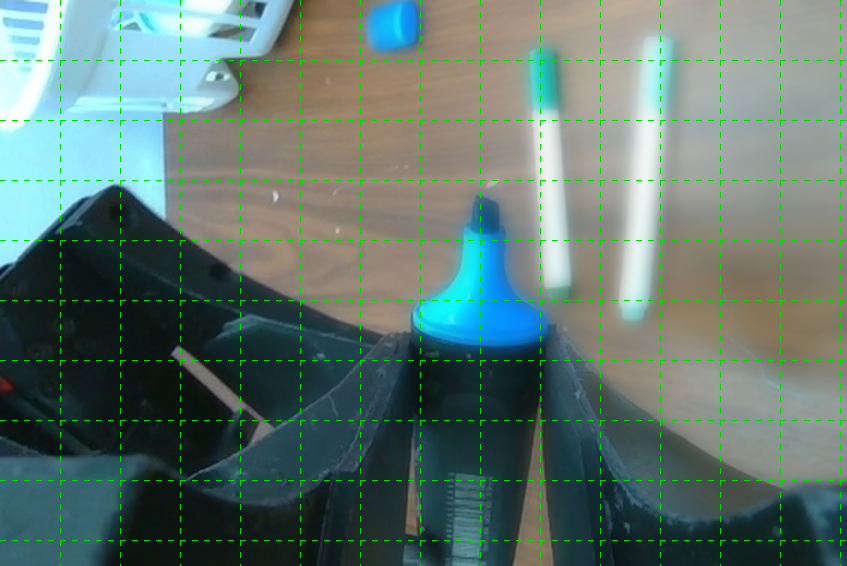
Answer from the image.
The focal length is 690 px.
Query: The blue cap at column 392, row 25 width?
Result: ~3.4 cm
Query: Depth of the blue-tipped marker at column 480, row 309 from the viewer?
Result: ~13.3 cm
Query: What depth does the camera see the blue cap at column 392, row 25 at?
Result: ~39.9 cm
